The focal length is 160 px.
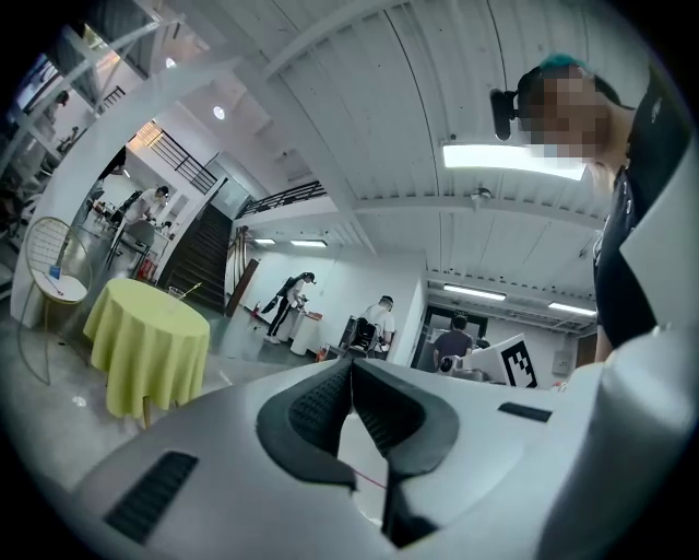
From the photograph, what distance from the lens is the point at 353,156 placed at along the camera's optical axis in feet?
5.58

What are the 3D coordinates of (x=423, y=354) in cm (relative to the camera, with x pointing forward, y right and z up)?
(425.1, 214.5, -216.9)

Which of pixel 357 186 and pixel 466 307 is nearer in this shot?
pixel 357 186

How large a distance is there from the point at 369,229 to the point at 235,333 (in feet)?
9.16

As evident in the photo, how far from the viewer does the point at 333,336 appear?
9.893 feet

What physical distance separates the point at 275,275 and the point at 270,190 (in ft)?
14.38

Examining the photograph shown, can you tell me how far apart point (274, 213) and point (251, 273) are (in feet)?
5.24

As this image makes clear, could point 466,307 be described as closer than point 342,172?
No

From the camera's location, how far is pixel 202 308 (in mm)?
2308

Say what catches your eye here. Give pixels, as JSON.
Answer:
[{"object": "small clear cup", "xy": [176, 291]}]

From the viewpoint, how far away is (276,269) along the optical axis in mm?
4728

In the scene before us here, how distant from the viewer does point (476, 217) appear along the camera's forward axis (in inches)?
67.61

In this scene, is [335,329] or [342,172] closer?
[342,172]

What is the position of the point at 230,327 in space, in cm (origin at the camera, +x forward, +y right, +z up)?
(228.3, -191.0, -77.9)

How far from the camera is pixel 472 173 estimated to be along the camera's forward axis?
1285 millimetres

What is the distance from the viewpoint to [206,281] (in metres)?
2.84

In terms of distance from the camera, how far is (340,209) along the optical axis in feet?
7.78

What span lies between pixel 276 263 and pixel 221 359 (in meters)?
4.01
